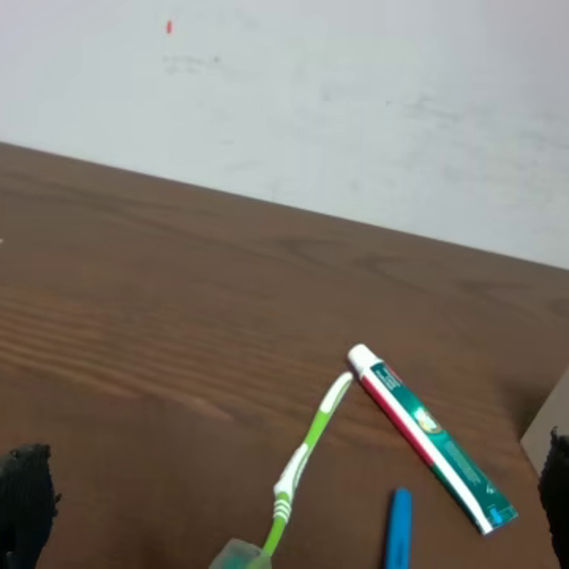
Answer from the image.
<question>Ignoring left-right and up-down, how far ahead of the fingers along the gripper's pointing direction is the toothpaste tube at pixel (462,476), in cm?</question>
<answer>About 15.0 cm.</answer>
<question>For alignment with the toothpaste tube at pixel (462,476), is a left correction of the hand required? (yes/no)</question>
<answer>No.</answer>
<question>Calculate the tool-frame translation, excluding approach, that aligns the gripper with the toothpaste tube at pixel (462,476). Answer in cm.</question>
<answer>Right: 10.2 cm, down: 16.1 cm.</answer>
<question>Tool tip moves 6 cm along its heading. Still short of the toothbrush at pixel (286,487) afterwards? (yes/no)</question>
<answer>Yes.</answer>
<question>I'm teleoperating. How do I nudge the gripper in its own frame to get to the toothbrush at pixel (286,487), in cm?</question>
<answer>Left: 0.1 cm, down: 14.8 cm, forward: 13.0 cm.</answer>
